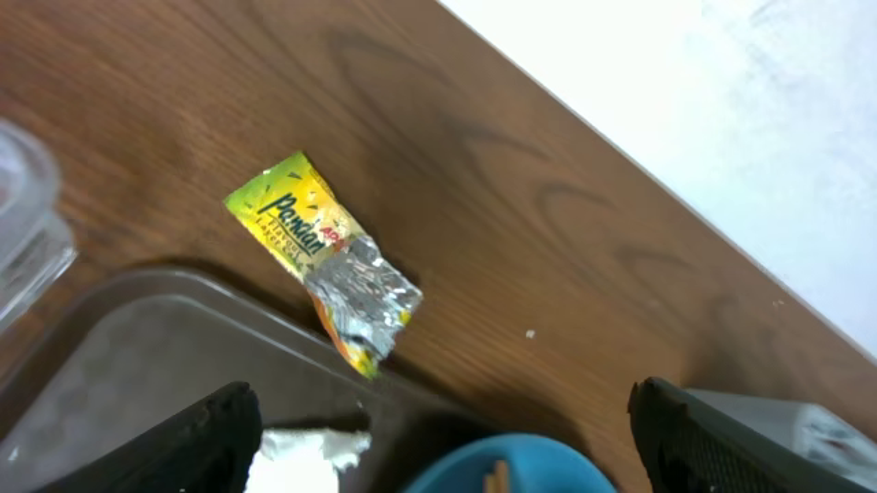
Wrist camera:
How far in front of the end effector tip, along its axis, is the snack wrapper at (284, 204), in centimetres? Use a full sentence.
In the gripper's forward direction, the gap from the tips to the snack wrapper at (284, 204) measures 18.5 cm.
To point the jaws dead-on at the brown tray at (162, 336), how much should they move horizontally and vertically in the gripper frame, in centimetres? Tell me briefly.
Go 14.7 cm left and 7.2 cm down.
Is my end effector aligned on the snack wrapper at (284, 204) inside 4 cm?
No.
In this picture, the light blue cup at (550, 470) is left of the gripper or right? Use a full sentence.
Relative to my fingers, the light blue cup at (550, 470) is on my right.
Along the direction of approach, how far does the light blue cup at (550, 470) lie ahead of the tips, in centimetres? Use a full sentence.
Measured along the approach axis, the fingertips are short of the light blue cup at (550, 470) by 12.9 cm.
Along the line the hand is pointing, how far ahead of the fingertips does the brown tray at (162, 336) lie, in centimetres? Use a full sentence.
In the pointing direction, the distance still to close between the jaws and the brown tray at (162, 336) is 11.7 cm.
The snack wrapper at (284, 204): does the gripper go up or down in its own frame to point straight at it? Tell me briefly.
Go down.
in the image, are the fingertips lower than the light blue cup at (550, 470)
No.
